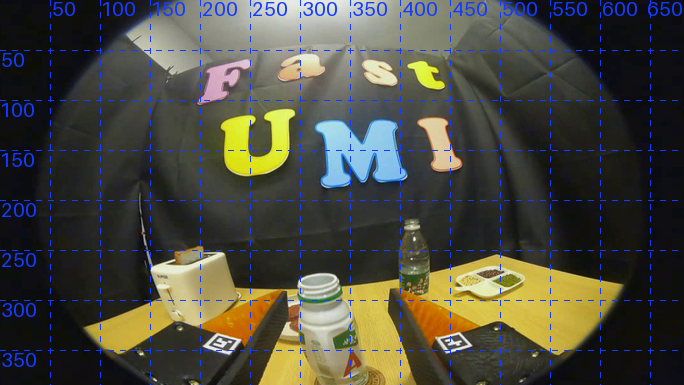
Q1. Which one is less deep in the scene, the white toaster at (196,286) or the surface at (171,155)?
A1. The white toaster at (196,286).

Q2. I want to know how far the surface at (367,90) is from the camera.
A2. 87.6 cm.

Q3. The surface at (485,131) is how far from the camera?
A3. 83.1 cm.

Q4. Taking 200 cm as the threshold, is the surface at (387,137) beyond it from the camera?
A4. No.

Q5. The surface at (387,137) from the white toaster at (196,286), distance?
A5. 86.2 cm.

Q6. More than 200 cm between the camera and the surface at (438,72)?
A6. No.

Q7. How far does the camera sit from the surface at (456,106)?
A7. 91.2 cm.

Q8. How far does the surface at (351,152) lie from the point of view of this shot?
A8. 80.4 cm.

